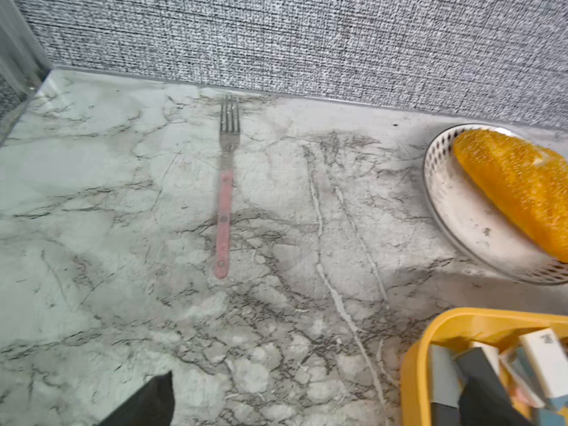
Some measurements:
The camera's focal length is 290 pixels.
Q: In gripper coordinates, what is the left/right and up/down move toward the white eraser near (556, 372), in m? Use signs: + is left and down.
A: (-0.193, 0.114)
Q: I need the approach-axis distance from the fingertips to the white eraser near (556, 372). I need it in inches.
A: 3.7
